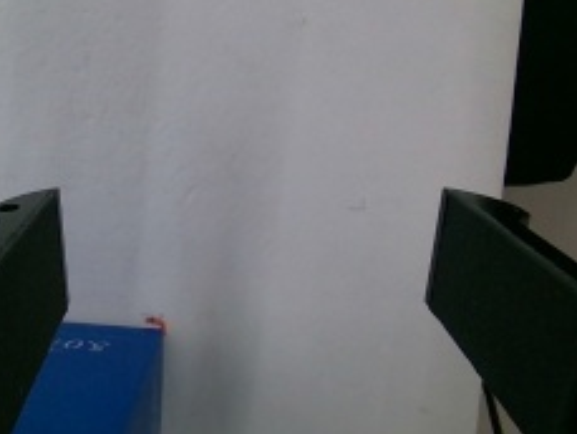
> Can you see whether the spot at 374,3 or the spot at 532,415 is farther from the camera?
spot at 374,3
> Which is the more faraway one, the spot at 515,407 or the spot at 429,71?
spot at 429,71
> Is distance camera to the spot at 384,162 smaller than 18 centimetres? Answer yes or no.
no
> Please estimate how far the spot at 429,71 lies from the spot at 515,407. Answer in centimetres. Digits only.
17.5
